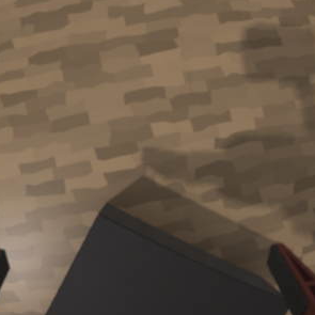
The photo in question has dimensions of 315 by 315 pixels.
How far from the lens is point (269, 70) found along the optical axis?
251mm

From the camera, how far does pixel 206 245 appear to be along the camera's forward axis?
241 millimetres

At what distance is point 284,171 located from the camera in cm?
24.8

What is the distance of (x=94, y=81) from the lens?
0.783ft

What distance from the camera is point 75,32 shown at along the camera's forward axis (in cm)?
23.9

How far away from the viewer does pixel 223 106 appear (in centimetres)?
24.6

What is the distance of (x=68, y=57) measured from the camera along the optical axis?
0.780 feet

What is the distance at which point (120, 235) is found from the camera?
176 mm
